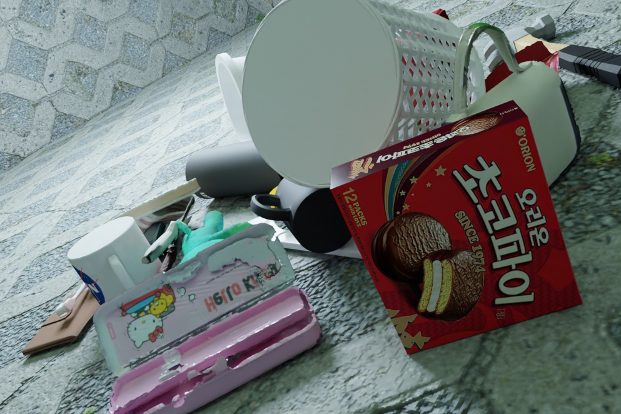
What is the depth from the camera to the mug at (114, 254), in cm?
72.0
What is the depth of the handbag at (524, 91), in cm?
54.8
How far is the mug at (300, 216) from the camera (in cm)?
61.2
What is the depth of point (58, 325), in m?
0.749
